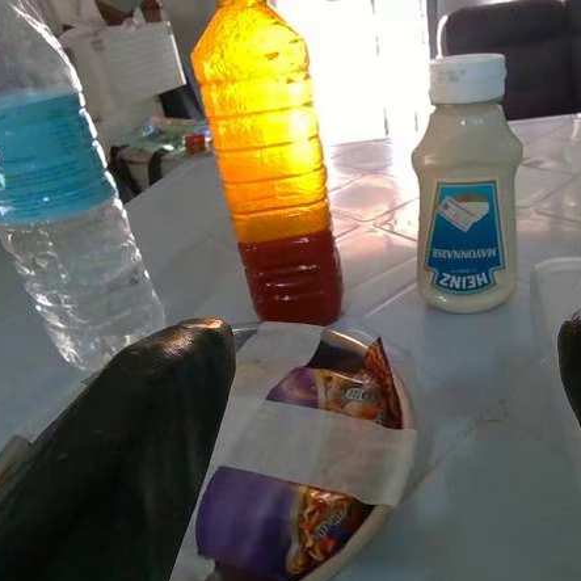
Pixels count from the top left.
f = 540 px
[INFO] the small mayonnaise bottle real-world length: 14cm
[INFO] the small mayonnaise bottle grasp width: 5cm
[INFO] depth at the small mayonnaise bottle: 29cm
